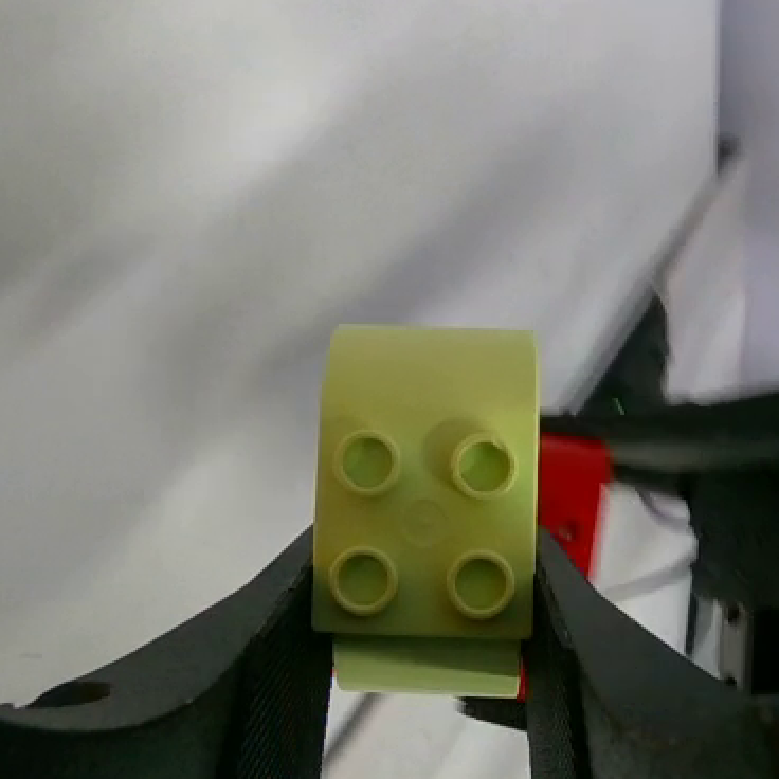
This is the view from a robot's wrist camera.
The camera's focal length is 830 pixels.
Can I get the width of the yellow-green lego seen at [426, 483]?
Around 30 millimetres, I'd say.
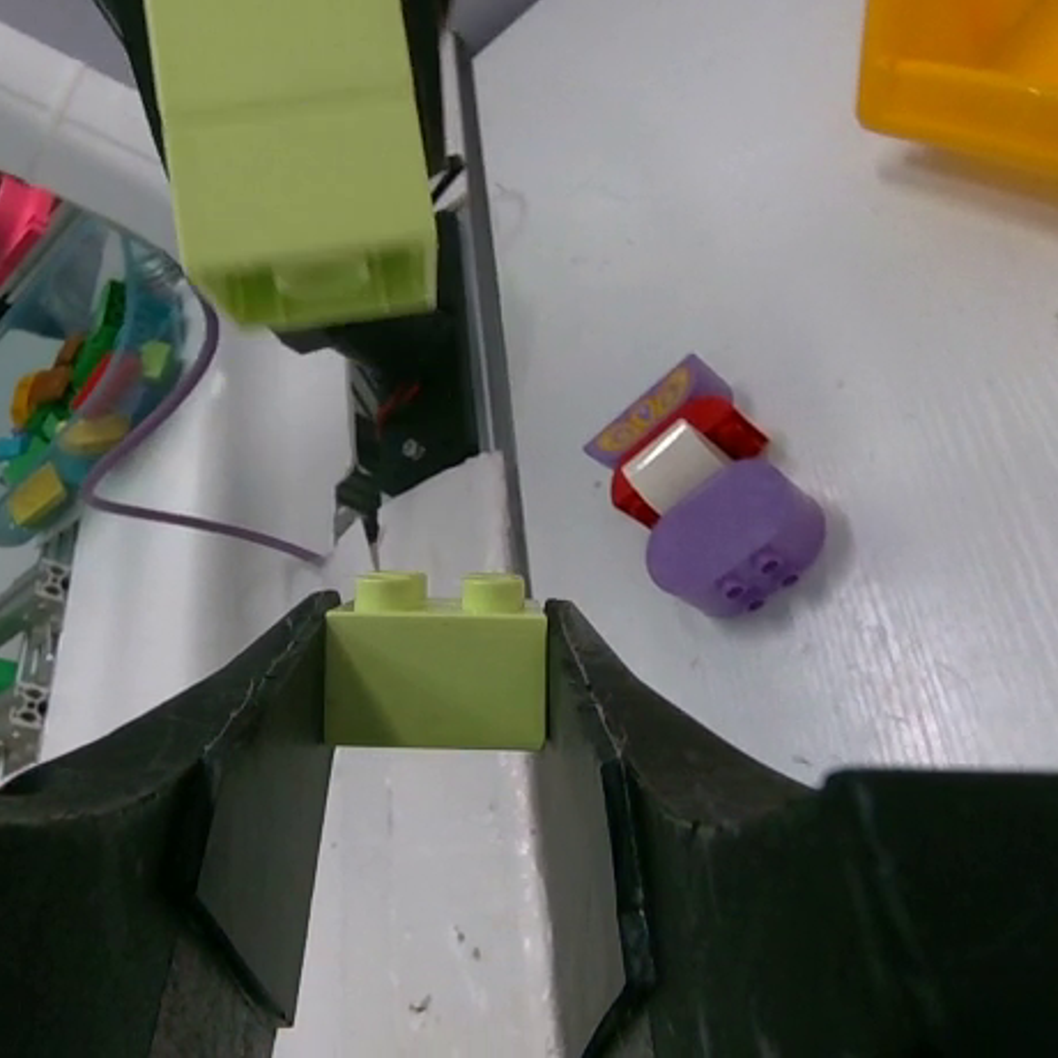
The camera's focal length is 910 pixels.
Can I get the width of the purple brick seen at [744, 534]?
Around 60 millimetres, I'd say.
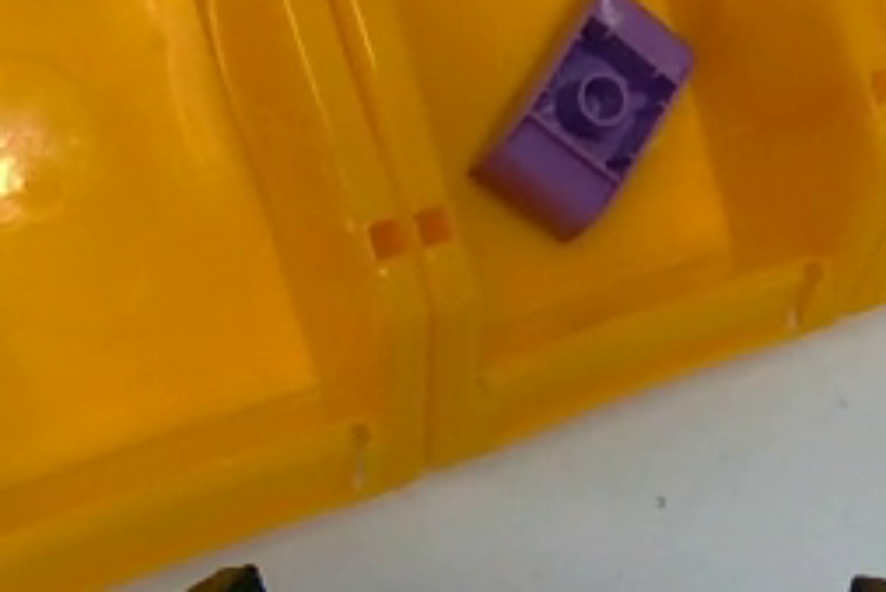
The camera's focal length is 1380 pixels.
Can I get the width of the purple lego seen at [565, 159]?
Around 30 millimetres, I'd say.
